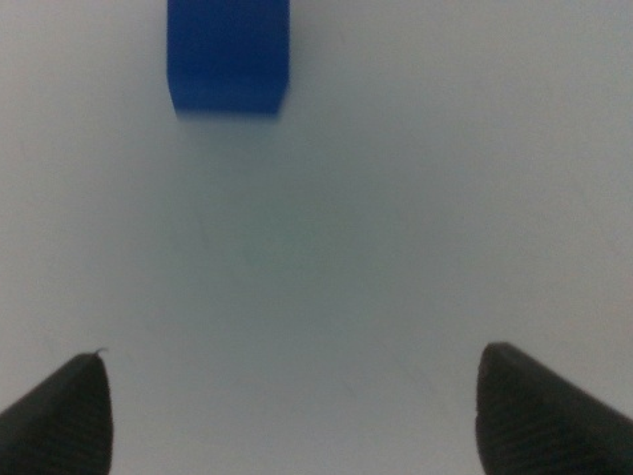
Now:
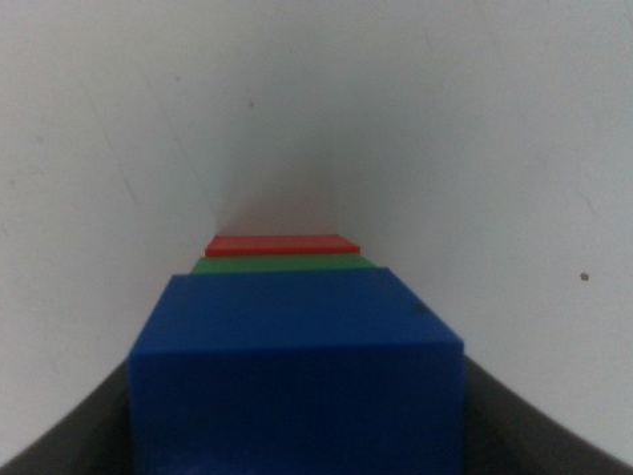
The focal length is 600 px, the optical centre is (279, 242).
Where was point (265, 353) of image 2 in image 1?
moved
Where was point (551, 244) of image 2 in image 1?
out of view
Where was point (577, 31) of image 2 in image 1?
out of view
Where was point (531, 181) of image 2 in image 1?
out of view
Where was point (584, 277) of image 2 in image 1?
out of view
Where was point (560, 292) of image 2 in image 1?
out of view
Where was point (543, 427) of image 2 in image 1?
on the gripper
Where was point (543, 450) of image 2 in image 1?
on the gripper
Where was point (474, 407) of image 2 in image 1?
on the gripper
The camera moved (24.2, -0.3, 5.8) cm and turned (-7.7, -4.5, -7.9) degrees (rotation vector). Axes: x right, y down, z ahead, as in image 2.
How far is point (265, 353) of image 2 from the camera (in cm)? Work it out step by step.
Match in image 1: it moved, so can't triangulate
Depth by eye ≈ 9.6 cm
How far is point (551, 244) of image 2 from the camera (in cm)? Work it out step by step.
Match in image 1: out of view, so can't triangulate
Depth by eye ≈ 24.1 cm
